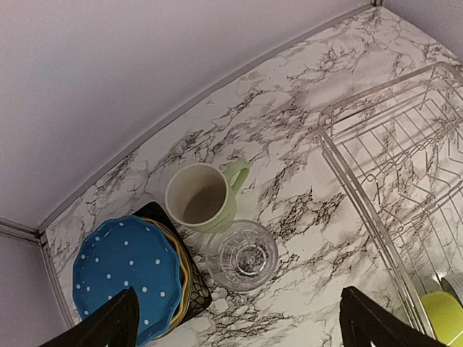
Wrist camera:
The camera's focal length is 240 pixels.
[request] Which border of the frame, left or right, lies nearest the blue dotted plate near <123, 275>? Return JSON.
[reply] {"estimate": "left"}
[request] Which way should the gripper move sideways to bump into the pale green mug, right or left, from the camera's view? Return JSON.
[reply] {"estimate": "left"}
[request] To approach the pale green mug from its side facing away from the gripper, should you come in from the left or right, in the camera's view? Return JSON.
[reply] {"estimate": "left"}
